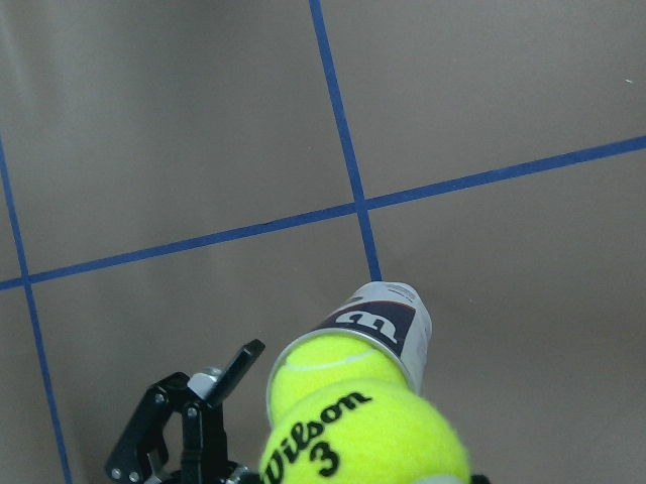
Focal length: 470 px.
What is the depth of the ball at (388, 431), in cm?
15.9
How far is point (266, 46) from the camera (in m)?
0.454
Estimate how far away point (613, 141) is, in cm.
38.1
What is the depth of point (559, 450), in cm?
40.3
